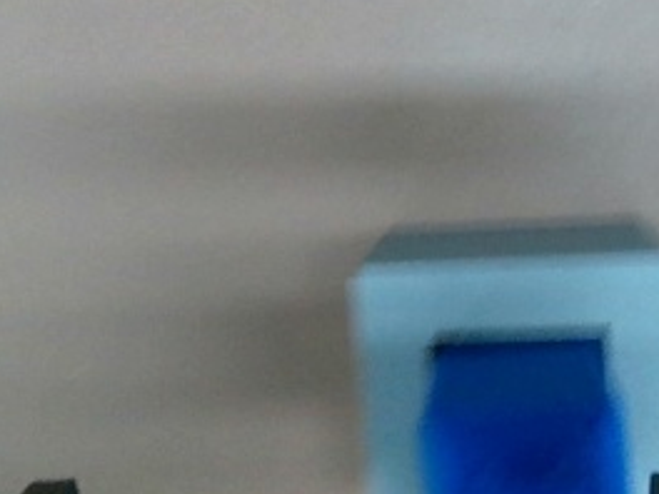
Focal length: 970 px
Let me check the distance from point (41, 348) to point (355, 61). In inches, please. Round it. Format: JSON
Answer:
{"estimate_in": 6}
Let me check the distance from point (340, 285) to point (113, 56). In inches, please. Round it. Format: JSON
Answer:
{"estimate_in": 5}
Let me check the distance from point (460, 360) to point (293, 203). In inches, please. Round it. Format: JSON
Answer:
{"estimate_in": 4}
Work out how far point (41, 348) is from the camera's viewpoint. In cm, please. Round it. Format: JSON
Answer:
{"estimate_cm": 38}
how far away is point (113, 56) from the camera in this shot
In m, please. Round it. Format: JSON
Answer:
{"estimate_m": 0.36}
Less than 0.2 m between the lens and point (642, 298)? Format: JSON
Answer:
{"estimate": false}
